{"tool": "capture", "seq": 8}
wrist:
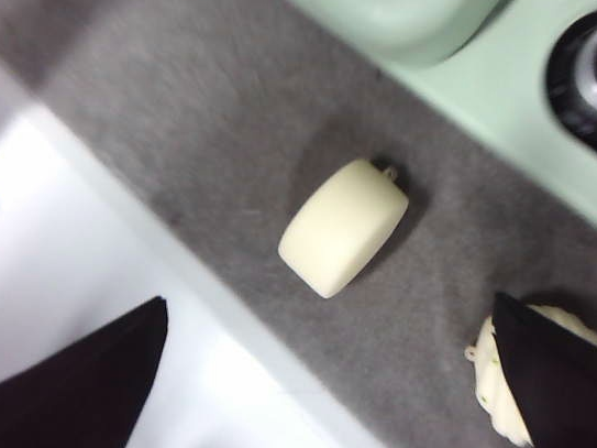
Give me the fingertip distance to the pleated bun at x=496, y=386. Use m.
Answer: approx. 0.113 m
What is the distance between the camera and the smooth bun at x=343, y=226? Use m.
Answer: approx. 0.211 m
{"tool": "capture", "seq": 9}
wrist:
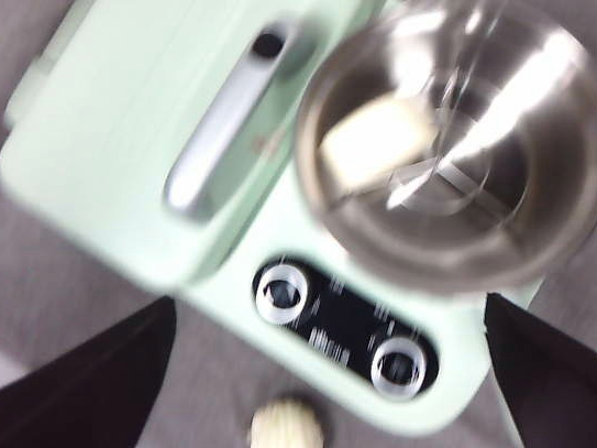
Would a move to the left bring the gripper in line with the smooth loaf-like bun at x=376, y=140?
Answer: no
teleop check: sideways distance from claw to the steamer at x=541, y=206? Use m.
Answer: 0.107 m right
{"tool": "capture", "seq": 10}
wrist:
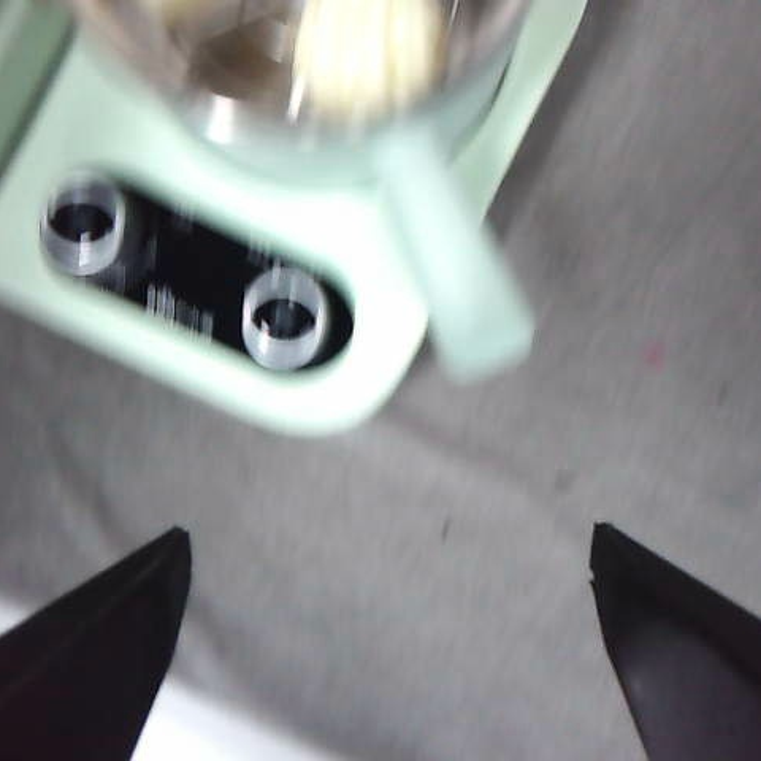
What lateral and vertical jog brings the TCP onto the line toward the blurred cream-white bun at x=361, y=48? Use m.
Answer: 0.009 m left; 0.087 m up
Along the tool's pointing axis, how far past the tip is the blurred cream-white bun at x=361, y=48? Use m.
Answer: approx. 0.143 m
